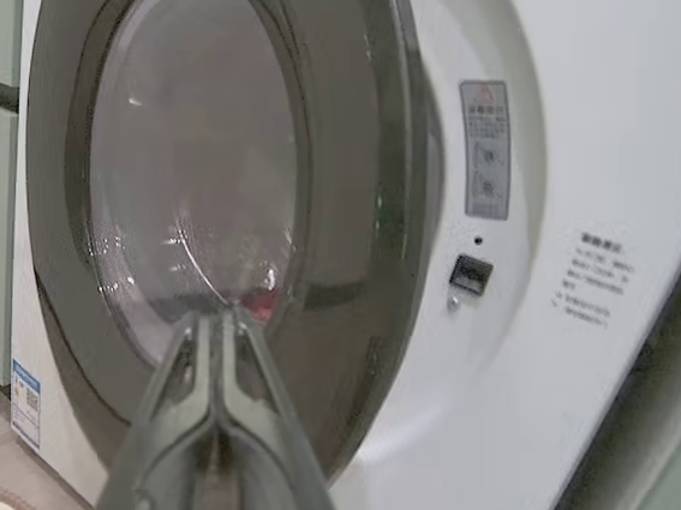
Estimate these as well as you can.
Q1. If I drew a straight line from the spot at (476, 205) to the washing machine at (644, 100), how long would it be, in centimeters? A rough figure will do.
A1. Best guess: 11 cm.

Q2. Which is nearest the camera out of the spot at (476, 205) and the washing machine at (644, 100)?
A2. It looks like the washing machine at (644, 100) is nearer.

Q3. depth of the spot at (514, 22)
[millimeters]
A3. The spot at (514, 22) sits about 350 mm away.

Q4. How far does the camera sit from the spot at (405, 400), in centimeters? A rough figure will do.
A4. Somewhere near 45 cm.

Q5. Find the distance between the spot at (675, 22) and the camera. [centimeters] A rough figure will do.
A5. 31 cm from the camera.

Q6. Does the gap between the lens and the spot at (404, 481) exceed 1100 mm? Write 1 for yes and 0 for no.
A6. 0

